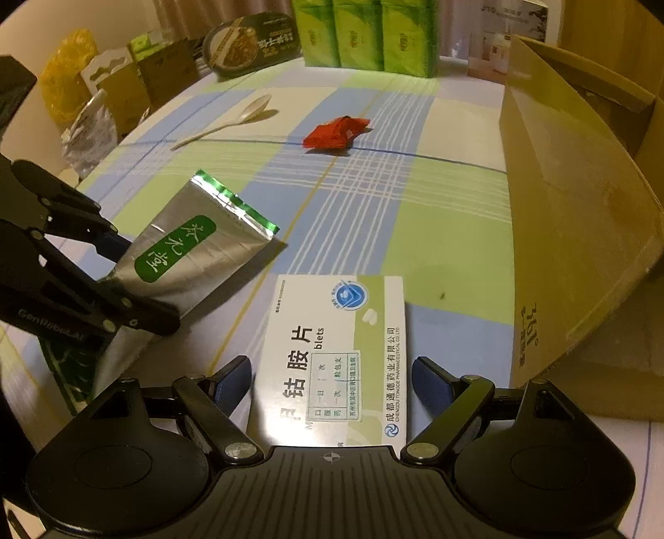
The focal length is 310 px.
measured depth of the oval noodle bowl at (253,42)	45.8 centimetres
the white medicine box at (336,356) camera distance	12.7 centimetres
the large open cardboard box at (581,216) camera distance	9.0 centimetres
the spot at pixel (419,418) camera distance	13.5 centimetres
more distant: the spot at pixel (282,140) or the spot at pixel (470,350)	the spot at pixel (282,140)
